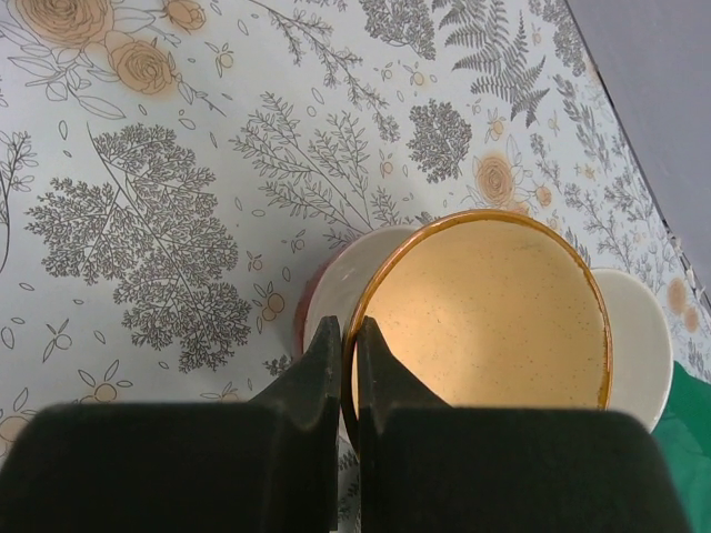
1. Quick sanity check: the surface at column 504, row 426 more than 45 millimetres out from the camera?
No
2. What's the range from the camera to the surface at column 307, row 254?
About 26.2 centimetres
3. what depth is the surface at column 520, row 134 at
About 35.5 centimetres
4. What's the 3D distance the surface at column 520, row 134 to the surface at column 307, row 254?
About 21.4 centimetres
